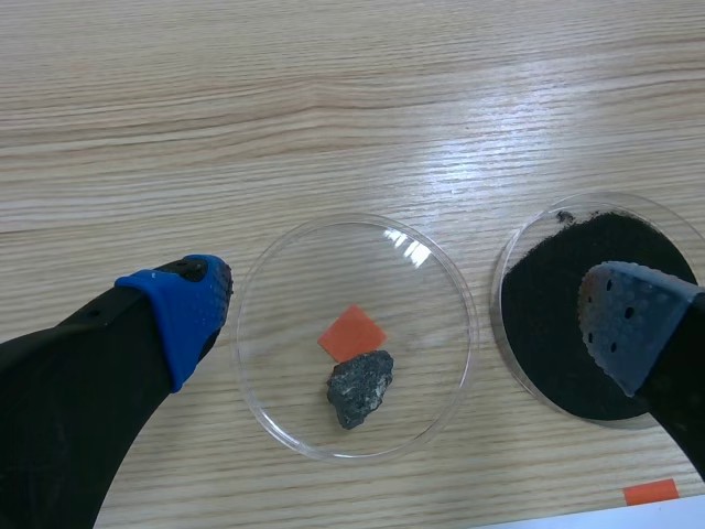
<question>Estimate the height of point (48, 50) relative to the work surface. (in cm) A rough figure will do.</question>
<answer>0</answer>
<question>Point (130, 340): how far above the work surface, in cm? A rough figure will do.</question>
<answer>9</answer>
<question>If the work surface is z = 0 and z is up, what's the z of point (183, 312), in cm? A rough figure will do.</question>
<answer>8</answer>
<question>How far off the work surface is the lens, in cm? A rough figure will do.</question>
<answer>17</answer>
